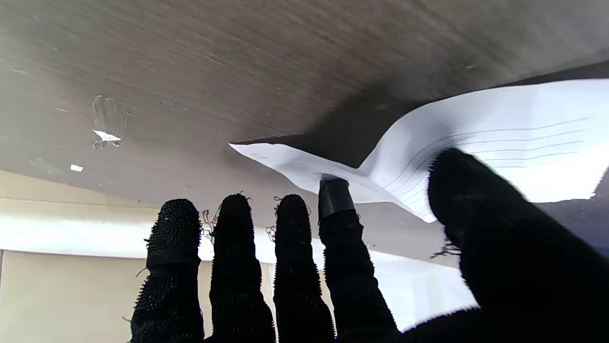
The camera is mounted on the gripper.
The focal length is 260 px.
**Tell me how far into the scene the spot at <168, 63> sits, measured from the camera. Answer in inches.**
3.0

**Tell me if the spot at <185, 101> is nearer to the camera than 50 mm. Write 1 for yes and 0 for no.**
0

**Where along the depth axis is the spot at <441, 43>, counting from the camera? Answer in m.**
0.056

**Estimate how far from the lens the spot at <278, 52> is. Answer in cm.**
6.6

